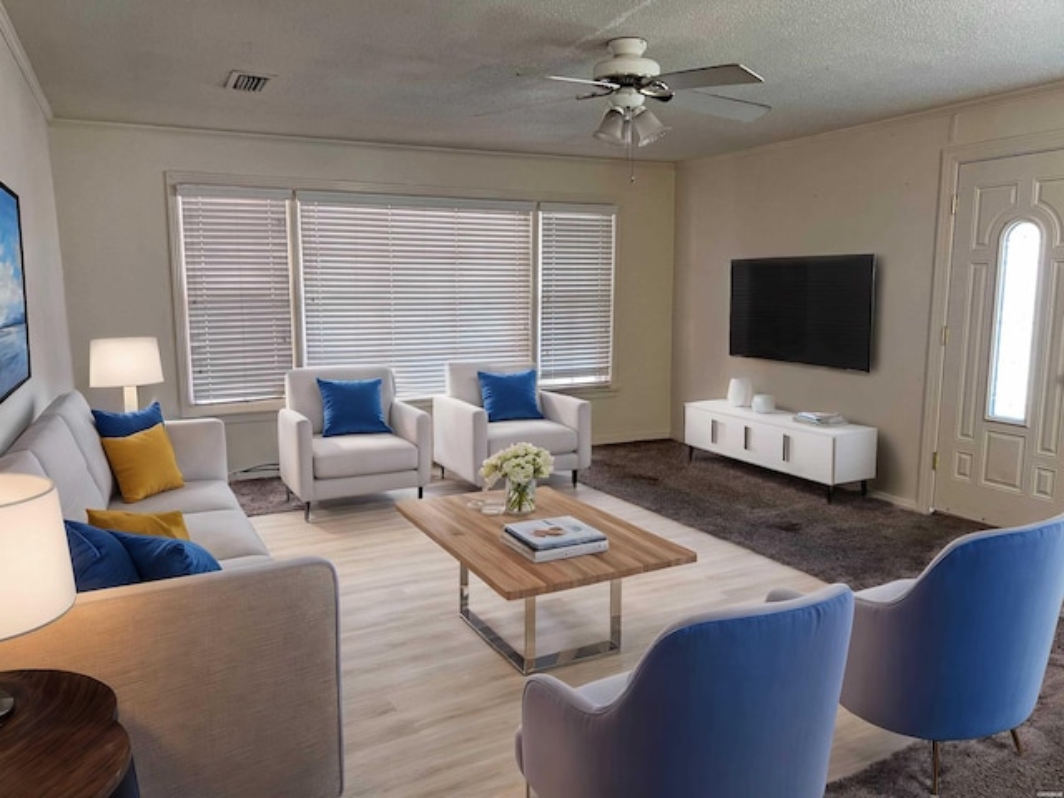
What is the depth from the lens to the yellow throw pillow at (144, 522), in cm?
261.7
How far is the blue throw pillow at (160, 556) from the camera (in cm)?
219.7
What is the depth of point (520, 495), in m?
3.619
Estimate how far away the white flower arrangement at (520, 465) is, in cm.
356.7
